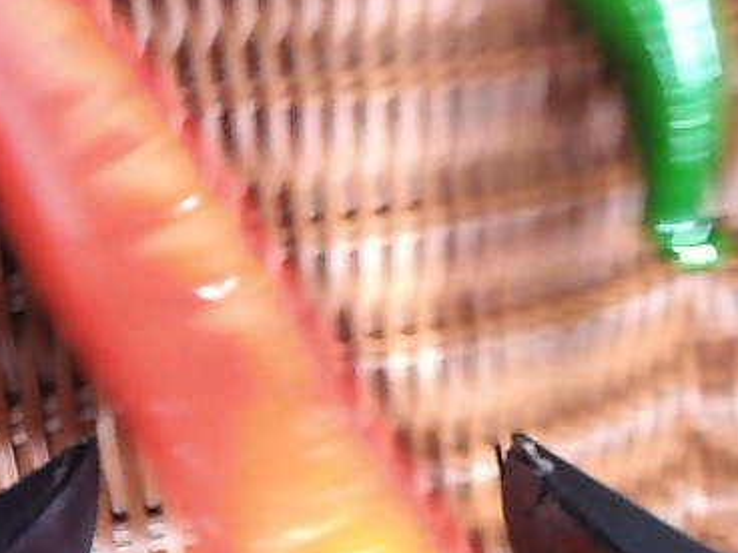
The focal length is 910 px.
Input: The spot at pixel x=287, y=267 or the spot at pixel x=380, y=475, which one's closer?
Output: spot at pixel x=380, y=475
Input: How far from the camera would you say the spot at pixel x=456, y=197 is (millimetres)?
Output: 157
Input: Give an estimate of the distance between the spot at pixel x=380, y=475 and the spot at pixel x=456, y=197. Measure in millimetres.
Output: 54
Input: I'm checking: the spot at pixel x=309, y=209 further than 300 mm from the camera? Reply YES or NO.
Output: NO
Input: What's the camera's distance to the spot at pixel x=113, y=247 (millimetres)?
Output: 115
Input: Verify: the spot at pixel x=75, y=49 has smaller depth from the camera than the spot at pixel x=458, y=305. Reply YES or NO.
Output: YES
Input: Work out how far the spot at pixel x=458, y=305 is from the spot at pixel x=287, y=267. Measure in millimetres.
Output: 31
